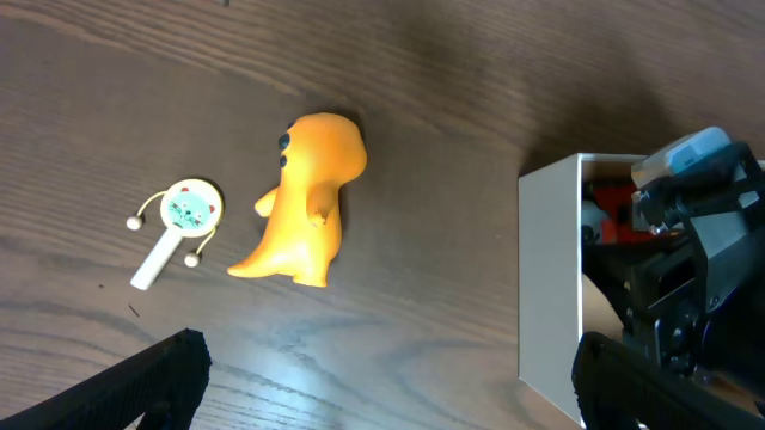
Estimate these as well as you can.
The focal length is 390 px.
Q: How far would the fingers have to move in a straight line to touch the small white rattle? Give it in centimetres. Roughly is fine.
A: 29 cm
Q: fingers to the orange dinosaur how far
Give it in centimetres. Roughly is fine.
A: 20 cm
